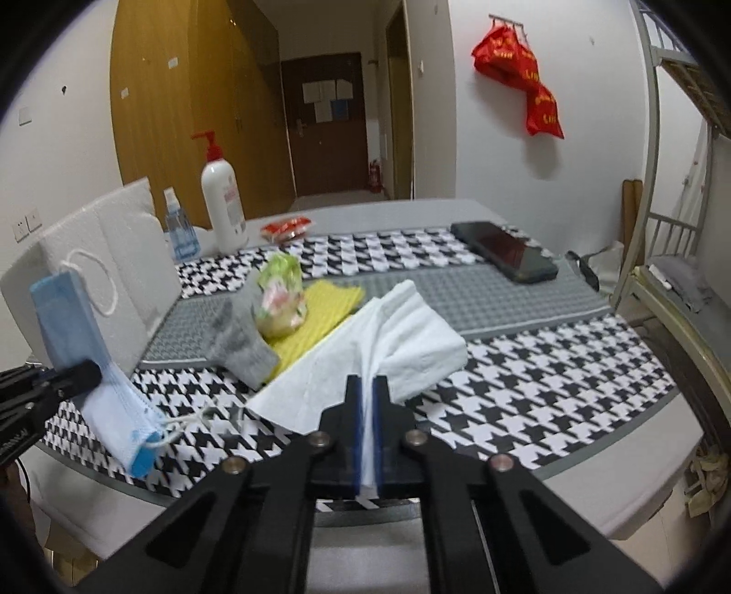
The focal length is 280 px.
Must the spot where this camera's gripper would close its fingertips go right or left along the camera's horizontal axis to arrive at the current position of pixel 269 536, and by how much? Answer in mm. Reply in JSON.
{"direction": "left", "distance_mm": 21}

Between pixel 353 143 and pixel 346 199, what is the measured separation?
0.87 meters

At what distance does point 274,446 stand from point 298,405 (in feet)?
0.15

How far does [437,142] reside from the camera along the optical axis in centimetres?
132.6

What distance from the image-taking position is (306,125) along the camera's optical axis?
3.09 meters

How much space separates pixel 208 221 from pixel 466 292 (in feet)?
4.98

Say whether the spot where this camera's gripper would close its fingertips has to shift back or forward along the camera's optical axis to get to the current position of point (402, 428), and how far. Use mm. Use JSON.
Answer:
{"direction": "back", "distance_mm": 46}

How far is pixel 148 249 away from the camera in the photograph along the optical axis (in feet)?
0.79

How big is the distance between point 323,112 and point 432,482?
13.180ft

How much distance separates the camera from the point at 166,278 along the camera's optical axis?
0.28 m

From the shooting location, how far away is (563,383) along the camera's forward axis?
17.1 centimetres

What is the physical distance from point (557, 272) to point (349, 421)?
0.32 meters

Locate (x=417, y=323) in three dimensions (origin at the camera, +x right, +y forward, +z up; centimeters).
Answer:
(3.1, 16.7, -0.8)

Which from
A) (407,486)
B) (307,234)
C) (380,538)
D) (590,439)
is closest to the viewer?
(407,486)

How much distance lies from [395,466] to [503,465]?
0.03 meters

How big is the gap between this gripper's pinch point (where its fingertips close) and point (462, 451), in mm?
74

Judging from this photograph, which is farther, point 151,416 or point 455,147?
point 455,147

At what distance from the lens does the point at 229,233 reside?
37.9cm

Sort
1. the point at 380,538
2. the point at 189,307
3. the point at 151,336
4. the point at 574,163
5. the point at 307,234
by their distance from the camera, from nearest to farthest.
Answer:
the point at 380,538 < the point at 151,336 < the point at 189,307 < the point at 307,234 < the point at 574,163

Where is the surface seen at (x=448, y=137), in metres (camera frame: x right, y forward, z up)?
(0.417, 1.171, 0.877)

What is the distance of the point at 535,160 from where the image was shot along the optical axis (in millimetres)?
1130

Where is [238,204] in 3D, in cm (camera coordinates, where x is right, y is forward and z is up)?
(-20.4, 39.3, 17.1)

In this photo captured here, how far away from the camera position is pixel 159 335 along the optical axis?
0.816ft

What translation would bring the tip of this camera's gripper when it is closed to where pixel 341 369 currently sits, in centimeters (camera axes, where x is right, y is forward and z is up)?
(-1.4, 1.7, 0.5)

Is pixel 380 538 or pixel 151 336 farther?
pixel 151 336

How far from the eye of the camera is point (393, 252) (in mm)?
352

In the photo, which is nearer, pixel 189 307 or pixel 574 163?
pixel 189 307
